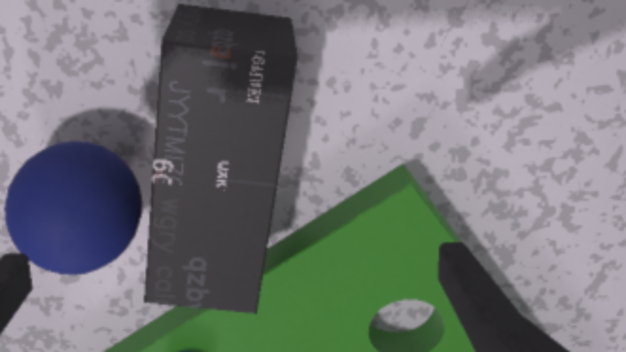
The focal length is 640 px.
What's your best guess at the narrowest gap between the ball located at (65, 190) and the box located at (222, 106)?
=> about 0.4 centimetres
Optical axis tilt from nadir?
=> about 30°
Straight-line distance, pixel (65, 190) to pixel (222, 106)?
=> about 5.1 centimetres
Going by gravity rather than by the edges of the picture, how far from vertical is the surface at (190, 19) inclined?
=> about 0°
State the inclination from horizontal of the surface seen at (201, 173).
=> about 0°
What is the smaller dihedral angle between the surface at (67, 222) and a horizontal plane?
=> about 22°
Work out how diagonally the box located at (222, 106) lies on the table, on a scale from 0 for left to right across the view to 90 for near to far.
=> about 81°
